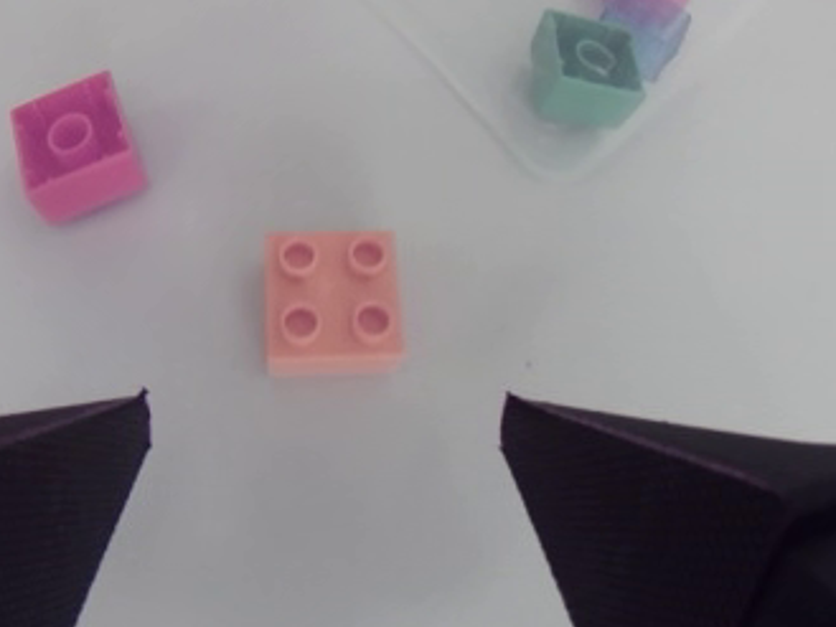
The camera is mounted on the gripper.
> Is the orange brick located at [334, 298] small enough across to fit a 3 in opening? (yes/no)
yes
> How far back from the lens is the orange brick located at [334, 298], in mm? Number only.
131
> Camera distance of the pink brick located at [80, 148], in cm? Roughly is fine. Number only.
14
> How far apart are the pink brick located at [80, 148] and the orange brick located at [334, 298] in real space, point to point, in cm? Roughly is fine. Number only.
8
